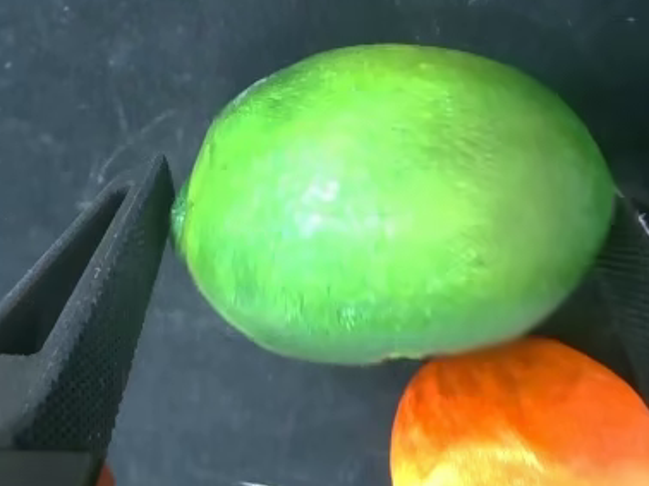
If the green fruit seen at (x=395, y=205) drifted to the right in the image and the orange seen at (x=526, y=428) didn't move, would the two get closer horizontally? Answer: yes
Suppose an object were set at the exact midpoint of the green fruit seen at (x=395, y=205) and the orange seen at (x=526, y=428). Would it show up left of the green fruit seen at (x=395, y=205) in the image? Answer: no
